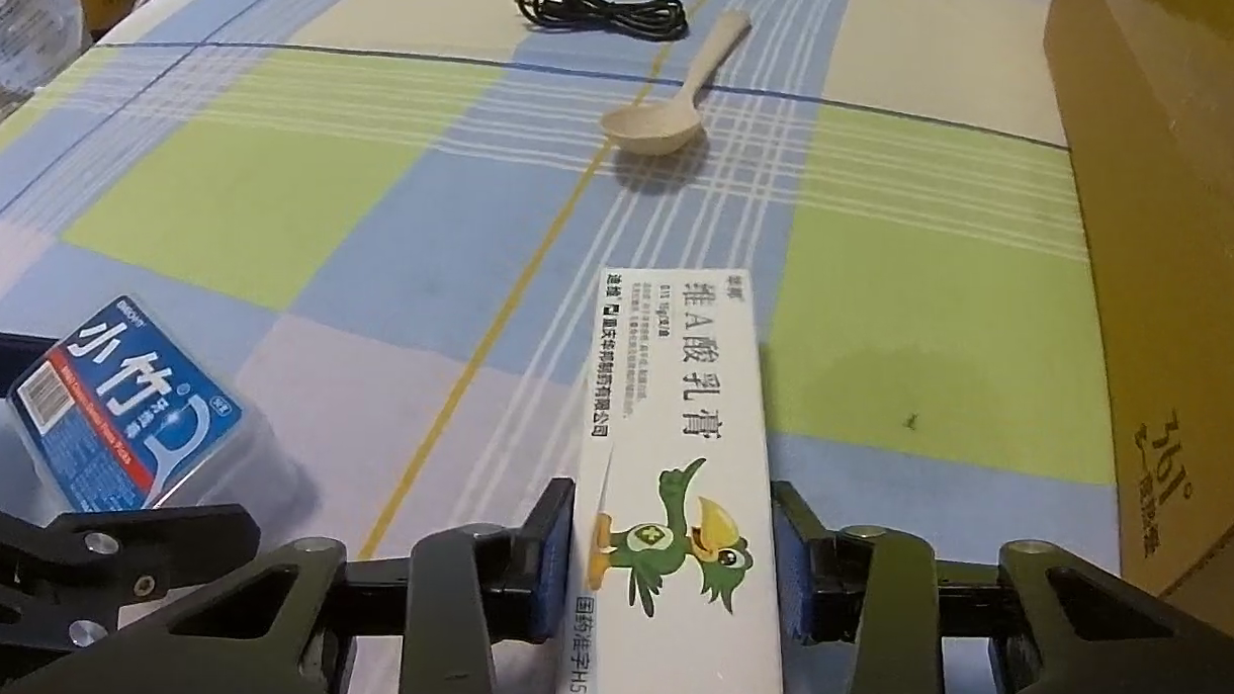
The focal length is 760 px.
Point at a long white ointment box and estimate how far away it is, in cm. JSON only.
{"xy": [682, 386], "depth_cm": 15.0}
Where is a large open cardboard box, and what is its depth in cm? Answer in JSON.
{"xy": [1228, 225], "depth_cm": 13.2}
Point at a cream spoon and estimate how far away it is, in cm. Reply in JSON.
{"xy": [656, 123], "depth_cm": 28.0}
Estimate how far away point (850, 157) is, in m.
0.280
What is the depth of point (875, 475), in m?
0.181
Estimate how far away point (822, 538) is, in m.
0.104
